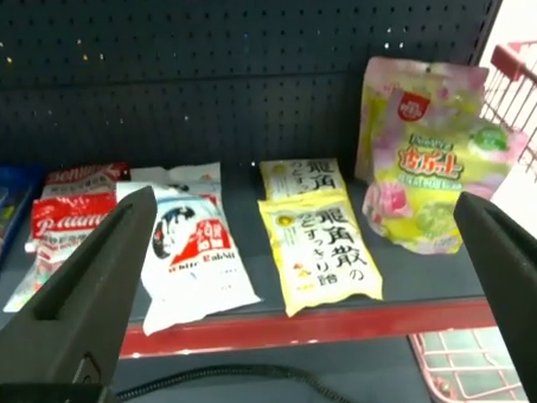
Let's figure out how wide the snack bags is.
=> 113mm
